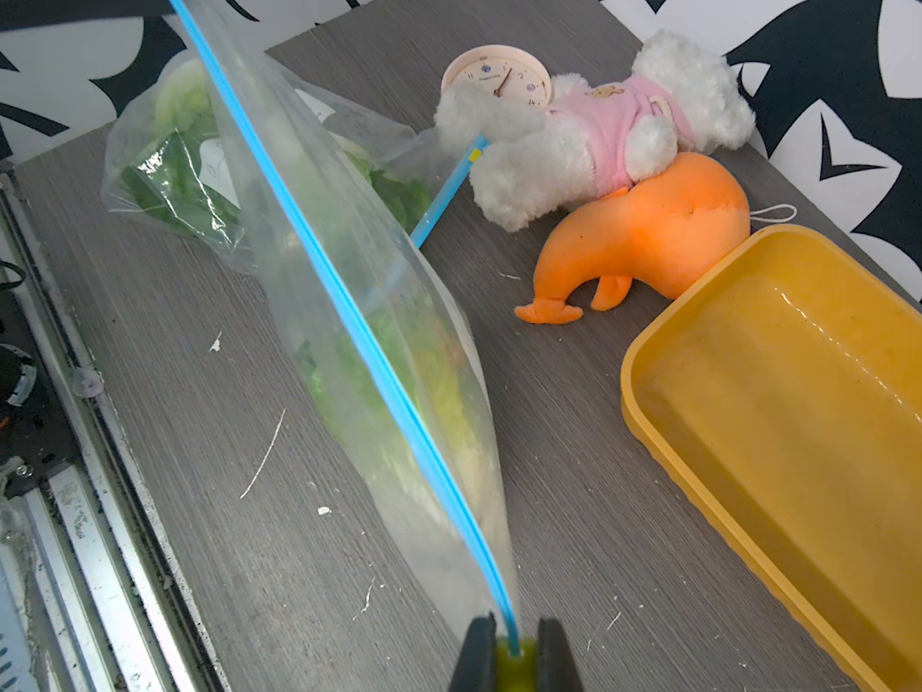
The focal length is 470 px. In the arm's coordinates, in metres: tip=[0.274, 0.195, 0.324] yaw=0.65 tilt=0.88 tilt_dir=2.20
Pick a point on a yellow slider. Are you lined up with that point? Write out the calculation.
Yellow slider: pixel (515, 683)
Going straight down, the gripper lands at: (530, 642)
Gap right in the image ≈ -0.003 m
Gap up in the image ≈ -0.005 m
Image right, in the arm's axes = (cos(yaw), sin(yaw)) = (cos(0.65), sin(0.65)) = (0.796, 0.605)
Image up, in the arm's axes = (-sin(yaw), cos(yaw)) = (-0.605, 0.796)
Move = gap right × image right + gap up × image up = -0.003 × (0.796, 0.605) + (-0.005) × (-0.605, 0.796) = (0.001, -0.006) m
New position = tip + move = (0.274, 0.195) + (0.001, -0.006) = (0.275, 0.189) m
Length of the move = √(0.001² + (-0.006)²) = 0.006 m
Lined up (within 0.02 m)? 0.006 < 0.02, so yes
